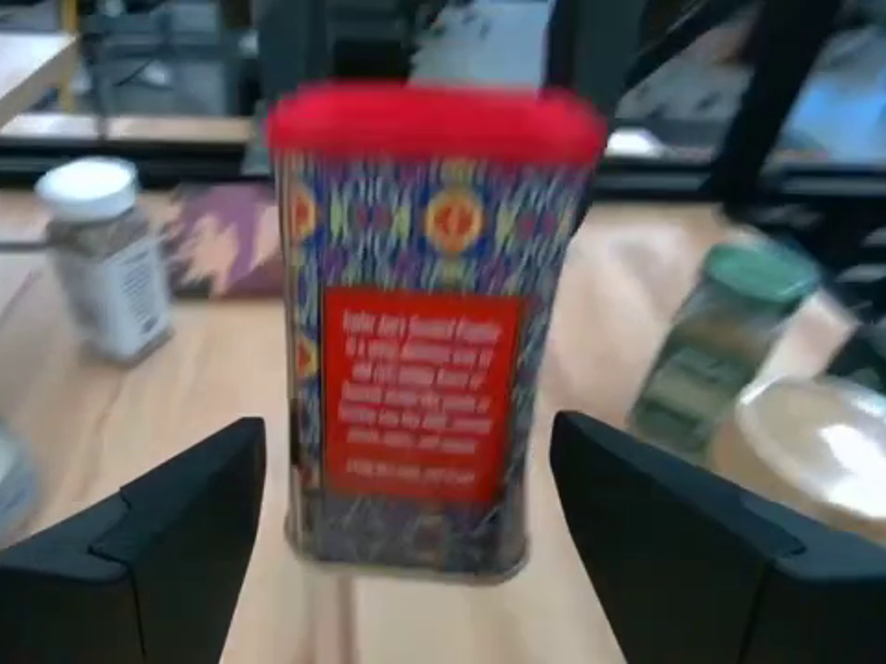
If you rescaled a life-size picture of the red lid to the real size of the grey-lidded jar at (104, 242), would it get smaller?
no
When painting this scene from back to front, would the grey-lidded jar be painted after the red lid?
no
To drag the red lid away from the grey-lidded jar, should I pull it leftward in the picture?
no
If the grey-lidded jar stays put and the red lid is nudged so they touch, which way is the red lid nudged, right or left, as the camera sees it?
left
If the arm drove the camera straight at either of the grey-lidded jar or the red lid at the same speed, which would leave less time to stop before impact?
the red lid
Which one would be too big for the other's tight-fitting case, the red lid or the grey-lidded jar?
the grey-lidded jar
